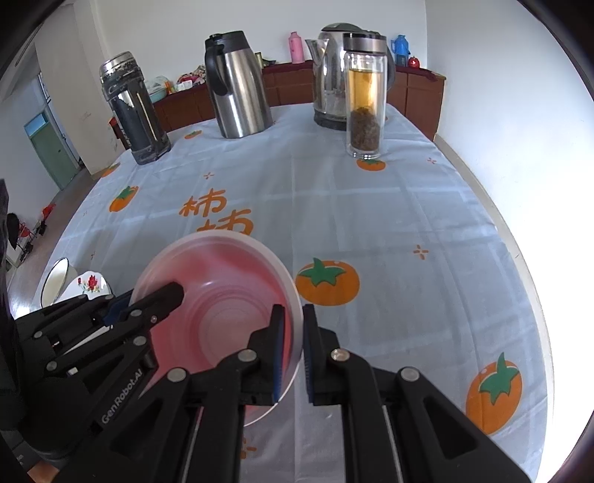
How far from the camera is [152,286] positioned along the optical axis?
132 millimetres

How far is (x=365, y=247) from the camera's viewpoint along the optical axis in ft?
0.80

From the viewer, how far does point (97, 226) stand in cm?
36.5

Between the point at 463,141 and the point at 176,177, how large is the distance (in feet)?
7.12

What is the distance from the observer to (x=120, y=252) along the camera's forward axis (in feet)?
0.98

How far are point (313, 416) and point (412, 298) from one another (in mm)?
145

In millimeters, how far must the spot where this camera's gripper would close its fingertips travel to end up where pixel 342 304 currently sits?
95

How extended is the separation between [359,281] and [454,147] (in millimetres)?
2232

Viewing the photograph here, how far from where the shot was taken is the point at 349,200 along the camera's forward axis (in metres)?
0.29

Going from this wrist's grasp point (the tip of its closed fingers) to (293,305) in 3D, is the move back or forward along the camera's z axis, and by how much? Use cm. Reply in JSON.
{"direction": "back", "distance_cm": 1.8}

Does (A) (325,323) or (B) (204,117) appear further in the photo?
(B) (204,117)

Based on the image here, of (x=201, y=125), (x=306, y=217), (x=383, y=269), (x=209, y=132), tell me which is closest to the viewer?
(x=383, y=269)

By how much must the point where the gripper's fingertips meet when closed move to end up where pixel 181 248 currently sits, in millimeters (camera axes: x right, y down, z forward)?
(-71, -41, 6)

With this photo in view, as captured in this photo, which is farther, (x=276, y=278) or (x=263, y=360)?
(x=276, y=278)

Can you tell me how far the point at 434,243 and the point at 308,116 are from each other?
439 mm

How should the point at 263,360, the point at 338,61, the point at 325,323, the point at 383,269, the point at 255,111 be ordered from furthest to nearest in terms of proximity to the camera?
the point at 255,111, the point at 338,61, the point at 383,269, the point at 325,323, the point at 263,360

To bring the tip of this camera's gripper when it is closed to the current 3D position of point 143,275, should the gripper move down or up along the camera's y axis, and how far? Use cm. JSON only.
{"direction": "up", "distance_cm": 2.2}

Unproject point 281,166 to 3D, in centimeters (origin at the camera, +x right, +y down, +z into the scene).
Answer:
(-1.6, -14.6, 36.0)

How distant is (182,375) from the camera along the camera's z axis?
6.4 cm

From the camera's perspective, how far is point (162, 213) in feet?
1.11

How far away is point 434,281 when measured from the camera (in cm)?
20.6

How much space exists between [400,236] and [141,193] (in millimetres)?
484

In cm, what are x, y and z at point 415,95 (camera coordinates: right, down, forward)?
(118.7, -150.9, 152.2)

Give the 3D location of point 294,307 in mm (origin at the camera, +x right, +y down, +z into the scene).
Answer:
(2, 26, 110)

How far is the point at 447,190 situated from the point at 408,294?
0.20 m

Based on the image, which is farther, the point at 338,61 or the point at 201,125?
the point at 201,125

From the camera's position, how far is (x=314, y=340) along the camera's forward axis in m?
0.09
